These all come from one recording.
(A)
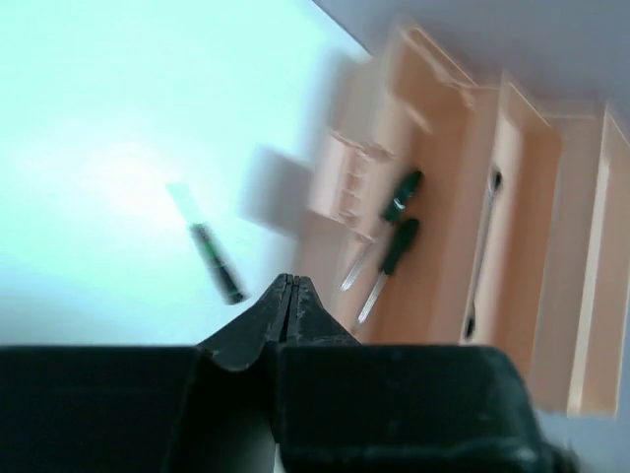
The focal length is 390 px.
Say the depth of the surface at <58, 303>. Approximately 34.3 cm.
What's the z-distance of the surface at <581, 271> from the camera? 45.1 cm.
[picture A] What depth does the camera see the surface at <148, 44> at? 38.3 cm from the camera.
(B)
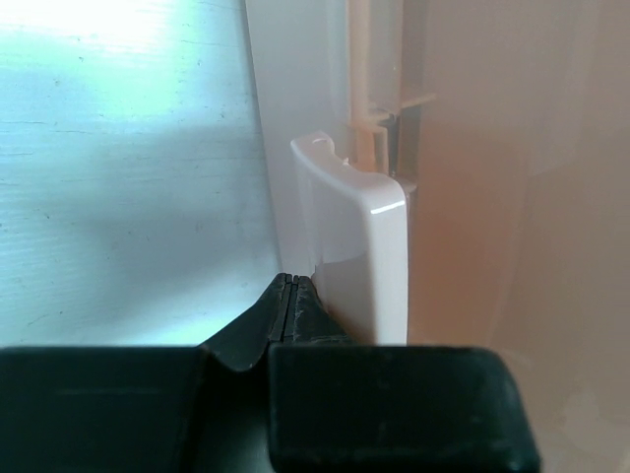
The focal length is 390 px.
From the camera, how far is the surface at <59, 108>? Maybe 16.4 cm.
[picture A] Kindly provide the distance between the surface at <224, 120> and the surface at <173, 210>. Roughly 11.7 cm.
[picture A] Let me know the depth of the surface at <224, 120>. 43.1 cm or so.
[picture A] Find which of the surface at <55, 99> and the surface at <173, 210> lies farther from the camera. The surface at <173, 210>.
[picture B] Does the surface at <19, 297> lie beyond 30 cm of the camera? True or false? False.
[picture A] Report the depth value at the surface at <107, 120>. The surface at <107, 120> sits about 36.3 cm away.
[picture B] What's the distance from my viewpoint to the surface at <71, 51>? The depth is 15.8 cm.
